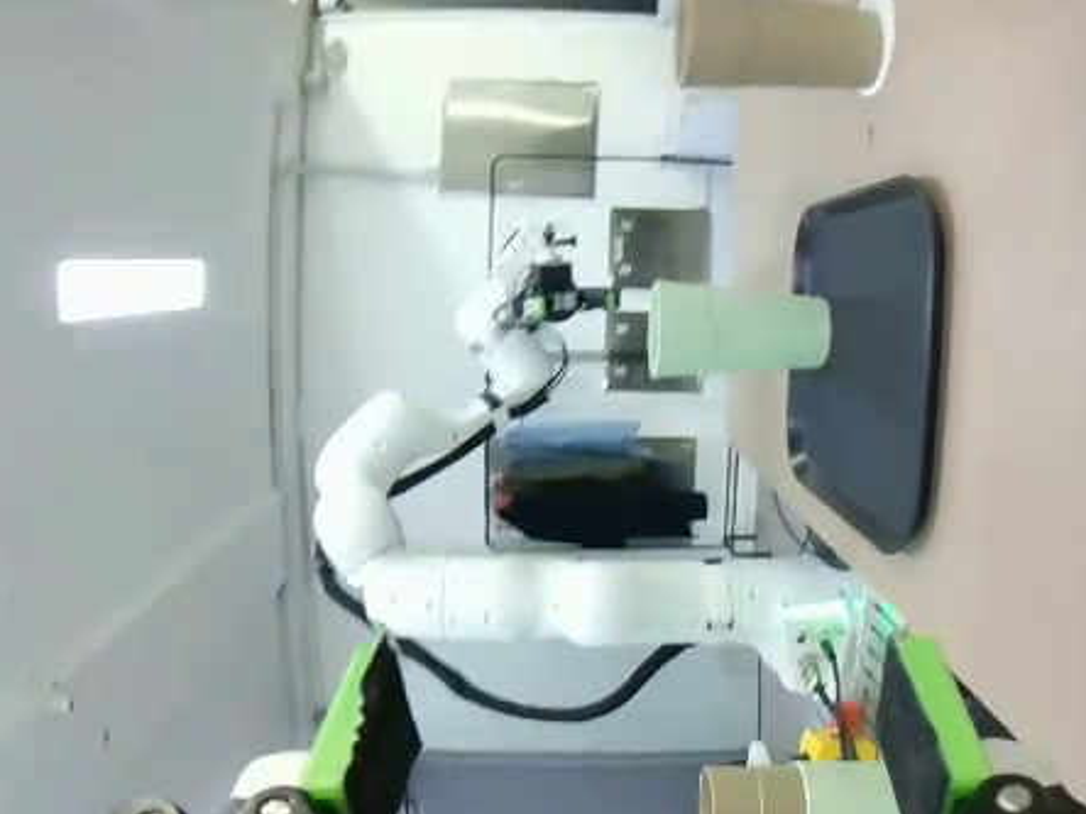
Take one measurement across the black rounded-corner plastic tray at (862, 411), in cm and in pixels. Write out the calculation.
True size: about 26.3 cm
Edges: (858, 530), (874, 186)
Apparent size = sqrt((874 - 858)^2 + (530 - 186)^2) = 344 px
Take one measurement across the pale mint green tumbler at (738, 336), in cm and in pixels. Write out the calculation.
True size: about 7.1 cm
Edges: (738, 292), (738, 372)
Apparent size = 372 - 292 = 80 px
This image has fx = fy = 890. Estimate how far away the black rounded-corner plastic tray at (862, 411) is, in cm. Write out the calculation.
Depth = focal length * true size / apparent size = 890 * 26.3 / 344 = 68.0 cm
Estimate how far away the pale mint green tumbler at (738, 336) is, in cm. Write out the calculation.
Depth = focal length * true size / apparent size = 890 * 7.1 / 80 = 79.0 cm
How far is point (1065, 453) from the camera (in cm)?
40.3
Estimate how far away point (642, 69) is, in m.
4.354
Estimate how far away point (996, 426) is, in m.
0.477
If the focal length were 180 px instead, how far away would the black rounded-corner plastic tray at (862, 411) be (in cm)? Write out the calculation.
Depth = focal length * true size / apparent size = 180 * 26.3 / 344 = 13.8 cm
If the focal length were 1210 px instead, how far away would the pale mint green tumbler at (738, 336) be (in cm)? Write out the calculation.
Depth = focal length * true size / apparent size = 1210 * 7.1 / 80 = 107.4 cm
